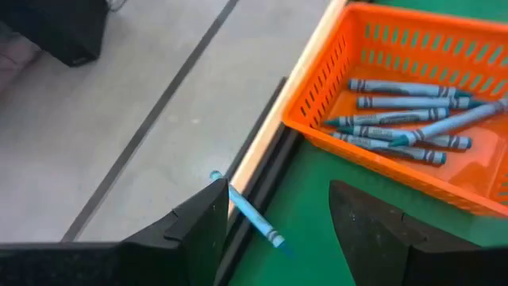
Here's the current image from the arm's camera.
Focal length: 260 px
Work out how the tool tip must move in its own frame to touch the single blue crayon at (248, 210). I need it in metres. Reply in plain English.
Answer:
Head 0.017 meters to the left, 0.058 meters down and 0.070 meters forward.
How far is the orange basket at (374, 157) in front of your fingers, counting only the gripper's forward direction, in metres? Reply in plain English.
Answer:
0.042 meters.
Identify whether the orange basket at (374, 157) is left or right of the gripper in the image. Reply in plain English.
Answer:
Right, judging by the image.
